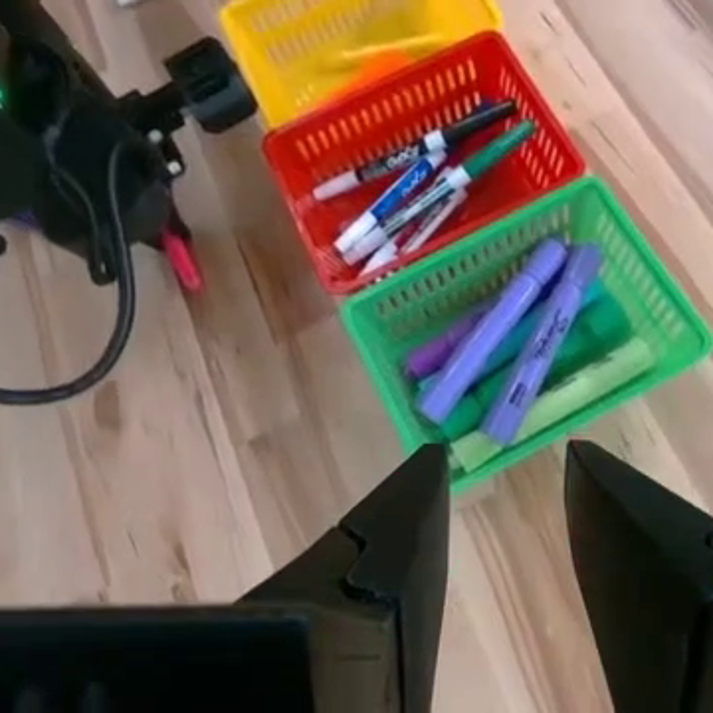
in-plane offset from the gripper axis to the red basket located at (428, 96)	left 1.0 inches; up 2.6 inches
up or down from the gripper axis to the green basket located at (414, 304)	down
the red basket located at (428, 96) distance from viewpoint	15.2 inches
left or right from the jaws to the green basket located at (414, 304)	left
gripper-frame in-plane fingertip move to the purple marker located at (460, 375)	left 0.2 inches; down 2.7 inches
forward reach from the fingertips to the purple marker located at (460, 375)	8.3 inches
